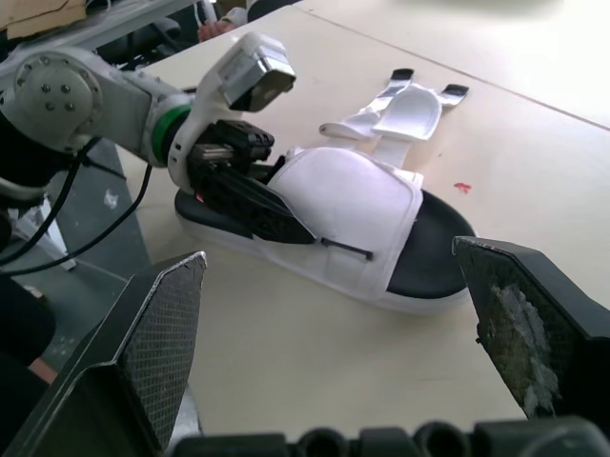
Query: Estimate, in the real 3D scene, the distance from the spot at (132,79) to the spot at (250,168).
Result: Approximately 101 mm.
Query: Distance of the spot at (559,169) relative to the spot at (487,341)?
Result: Approximately 235 mm.
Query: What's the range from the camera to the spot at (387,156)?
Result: Approximately 287 mm.
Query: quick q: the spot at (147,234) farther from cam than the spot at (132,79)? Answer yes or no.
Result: Yes.
